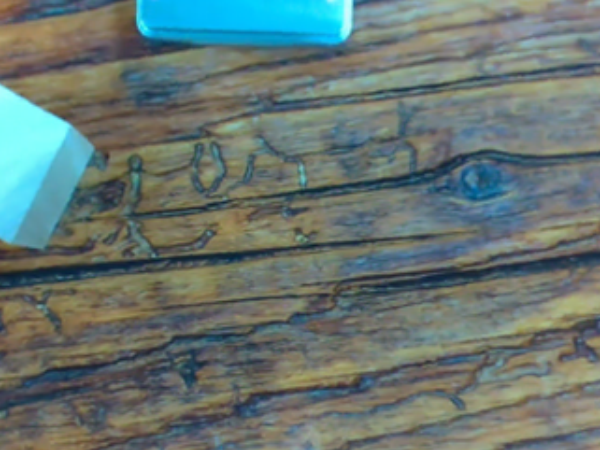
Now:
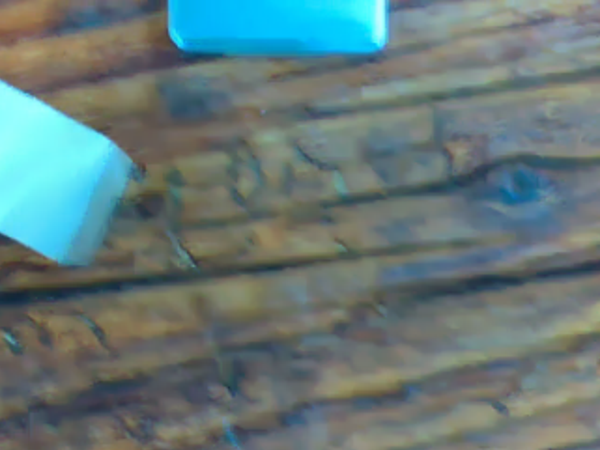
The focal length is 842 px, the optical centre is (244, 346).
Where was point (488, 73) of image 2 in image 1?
[455, 69]
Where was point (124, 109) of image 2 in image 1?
[88, 96]
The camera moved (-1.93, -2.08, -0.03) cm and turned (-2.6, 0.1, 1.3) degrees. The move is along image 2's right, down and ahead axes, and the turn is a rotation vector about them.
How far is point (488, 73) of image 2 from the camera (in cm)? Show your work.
In image 1: (455, 69)
Lens distortion: small
Without the rotation = (455, 69) rotated by (2.6, -0.1, -1.3) degrees = (450, 21)
Parallax in y = 21 − 73 = -52 px
Pixels from centre = 21 − 346 = -325 px
Depth = (focal length × move down − pixels from centre × move ahead) ÷ parallax = (842 × (-2.08) − (-325) × (-0.03)) ÷ (-52) = (-1751.36 − 9.75) ÷ (-52) = -1761.11 ÷ (-52) = 33.9 cm
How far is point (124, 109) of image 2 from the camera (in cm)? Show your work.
In image 1: (88, 96)
Lens distortion: small
Without the rotation = (88, 96) rotated by (2.6, -0.1, -1.3) degrees = (78, 57)
Parallax in y = 57 − 109 = -52 px
Pixels from centre = 57 − 346 = -289 px
Depth = (focal length × move down − pixels from centre × move ahead) ÷ parallax = (842 × (-2.08) − (-289) × (-0.03)) ÷ (-52) = (-1751.36 − 8.67) ÷ (-52) = -1760.03 ÷ (-52) = 33.8 cm
